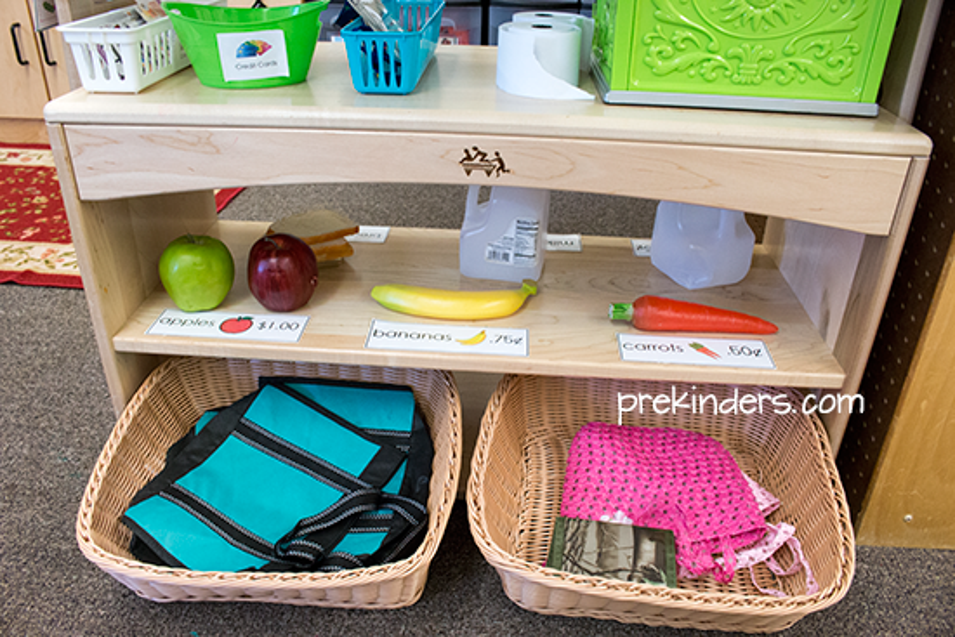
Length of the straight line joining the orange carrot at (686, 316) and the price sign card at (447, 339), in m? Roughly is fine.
0.27m
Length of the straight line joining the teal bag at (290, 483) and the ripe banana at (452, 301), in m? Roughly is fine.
0.27m
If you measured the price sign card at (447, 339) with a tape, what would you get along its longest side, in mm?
172mm
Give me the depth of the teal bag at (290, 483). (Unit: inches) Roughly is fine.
46in
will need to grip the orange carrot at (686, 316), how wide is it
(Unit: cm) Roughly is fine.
3cm
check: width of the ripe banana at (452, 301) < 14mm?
nope
